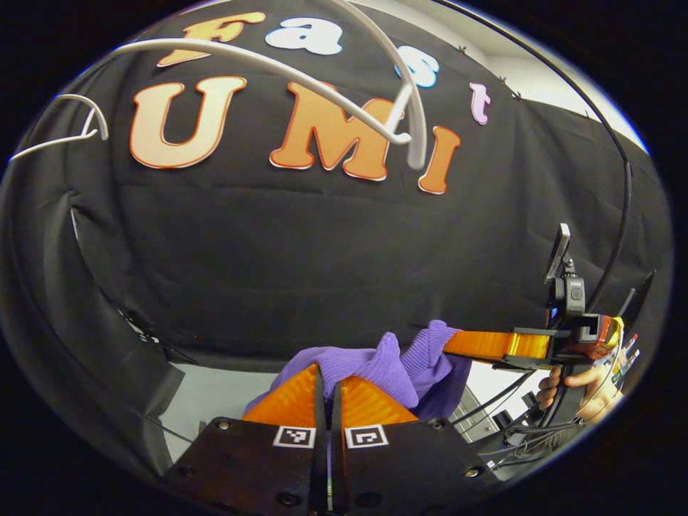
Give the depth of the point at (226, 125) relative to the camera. Roughly 431 mm.
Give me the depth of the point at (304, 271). The point at (304, 271) sits about 778 mm away.
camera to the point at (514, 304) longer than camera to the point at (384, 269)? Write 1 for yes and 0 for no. 1
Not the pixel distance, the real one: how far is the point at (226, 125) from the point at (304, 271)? They're about 577 mm apart.
